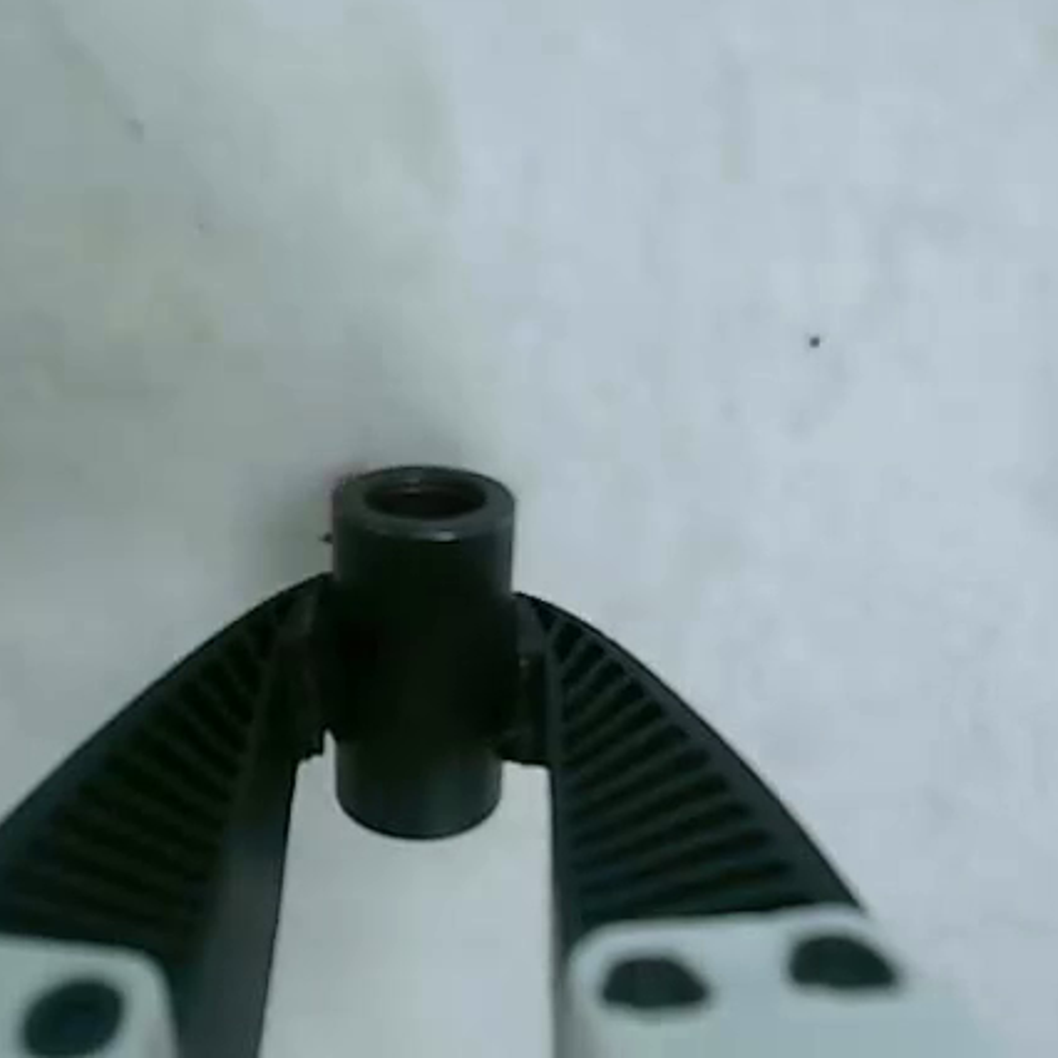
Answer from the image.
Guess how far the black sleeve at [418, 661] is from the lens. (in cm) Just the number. 11
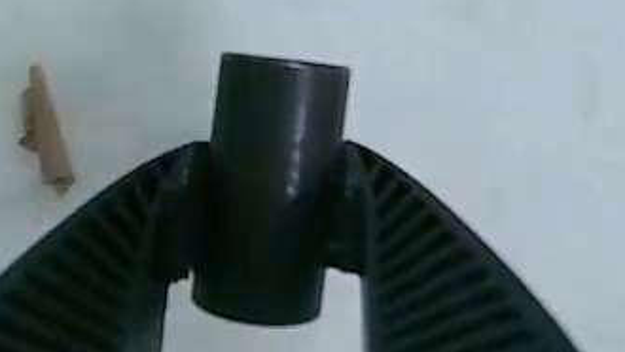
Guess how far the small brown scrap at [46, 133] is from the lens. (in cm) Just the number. 15
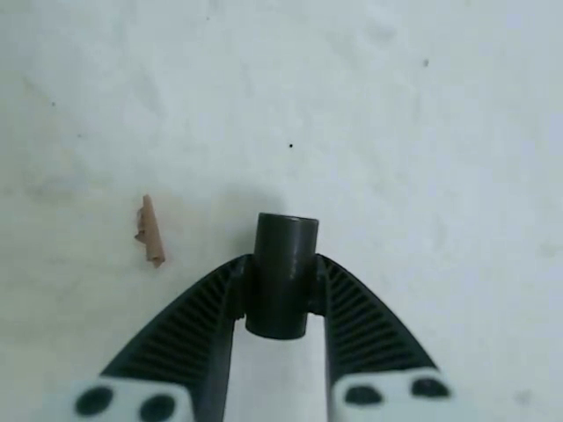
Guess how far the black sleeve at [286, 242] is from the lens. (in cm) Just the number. 11
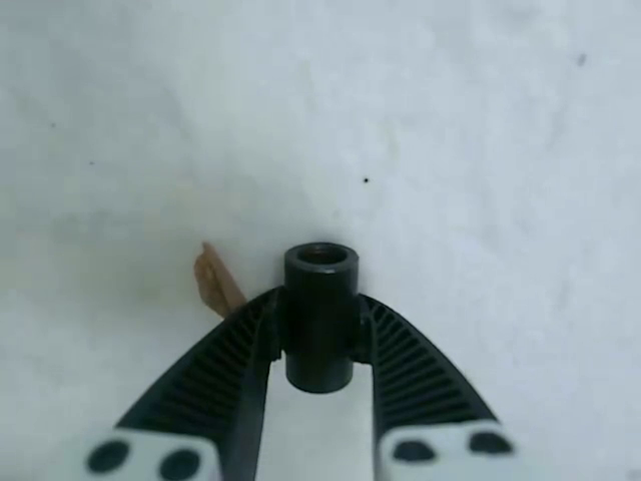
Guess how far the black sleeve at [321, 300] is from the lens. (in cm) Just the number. 11
